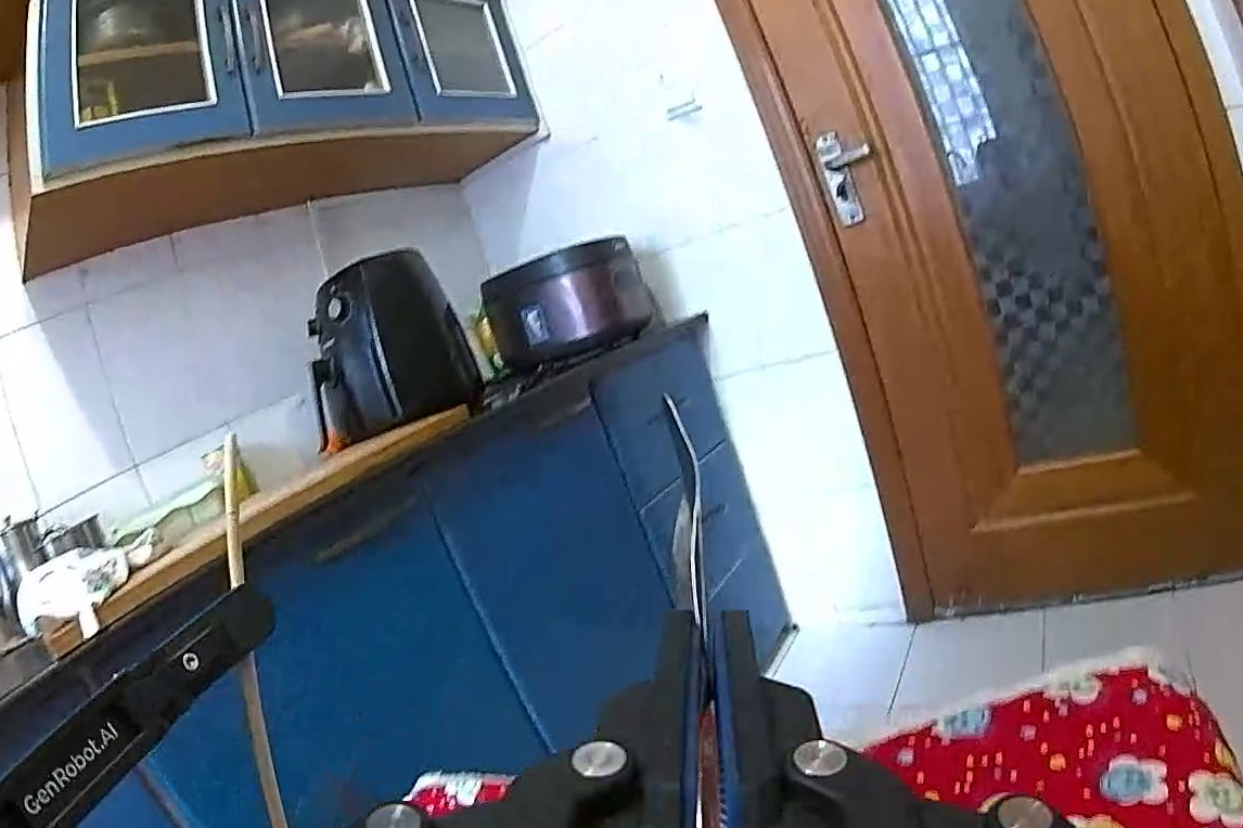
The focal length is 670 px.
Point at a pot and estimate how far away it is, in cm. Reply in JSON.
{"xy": [565, 303], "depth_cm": 117.2}
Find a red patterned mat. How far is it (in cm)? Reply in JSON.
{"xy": [1110, 771], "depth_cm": 27.9}
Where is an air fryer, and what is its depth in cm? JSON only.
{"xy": [388, 349], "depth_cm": 93.0}
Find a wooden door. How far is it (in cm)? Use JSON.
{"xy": [978, 163], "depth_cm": 104.4}
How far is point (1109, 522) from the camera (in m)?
1.161
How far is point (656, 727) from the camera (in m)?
0.092
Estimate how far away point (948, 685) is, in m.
1.209
